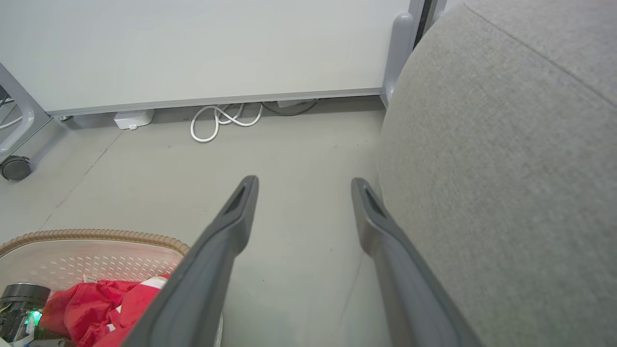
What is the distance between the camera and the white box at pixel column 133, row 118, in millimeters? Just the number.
659

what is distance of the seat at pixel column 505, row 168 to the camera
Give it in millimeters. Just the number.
117

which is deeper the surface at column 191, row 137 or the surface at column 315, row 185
surface at column 191, row 137

